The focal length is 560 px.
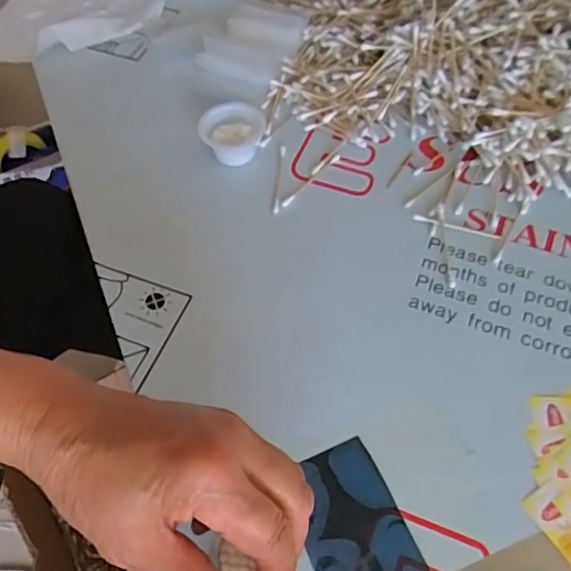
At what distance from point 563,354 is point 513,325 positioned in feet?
0.12

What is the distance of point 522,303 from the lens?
403mm

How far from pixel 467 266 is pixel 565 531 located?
0.19m

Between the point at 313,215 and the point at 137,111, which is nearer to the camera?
the point at 313,215

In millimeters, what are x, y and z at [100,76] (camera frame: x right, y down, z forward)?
(-184, -207, 554)

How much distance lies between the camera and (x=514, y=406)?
35.9 centimetres

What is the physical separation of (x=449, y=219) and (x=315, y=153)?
0.12m

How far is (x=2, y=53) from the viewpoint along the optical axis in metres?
0.56

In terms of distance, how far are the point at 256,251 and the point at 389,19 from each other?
26.6cm

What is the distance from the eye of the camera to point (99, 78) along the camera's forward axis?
554mm

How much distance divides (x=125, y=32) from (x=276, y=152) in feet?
0.71

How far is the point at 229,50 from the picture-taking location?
514mm

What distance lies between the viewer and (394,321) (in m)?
0.40

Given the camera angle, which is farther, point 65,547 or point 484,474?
point 65,547

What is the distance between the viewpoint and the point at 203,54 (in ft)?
1.70

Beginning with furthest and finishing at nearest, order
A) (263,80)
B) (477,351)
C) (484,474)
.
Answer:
(263,80) → (477,351) → (484,474)

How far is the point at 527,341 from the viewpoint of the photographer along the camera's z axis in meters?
0.39

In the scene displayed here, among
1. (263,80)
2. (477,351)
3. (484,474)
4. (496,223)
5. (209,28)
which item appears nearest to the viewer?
(484,474)

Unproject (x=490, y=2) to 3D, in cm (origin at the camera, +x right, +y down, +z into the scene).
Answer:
(17.6, -24.4, 49.8)

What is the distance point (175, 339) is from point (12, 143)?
28.68 inches

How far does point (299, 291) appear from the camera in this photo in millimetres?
417

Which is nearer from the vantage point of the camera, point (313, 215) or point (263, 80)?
point (313, 215)

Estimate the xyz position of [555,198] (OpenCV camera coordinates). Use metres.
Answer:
(0.213, -0.068, 0.452)
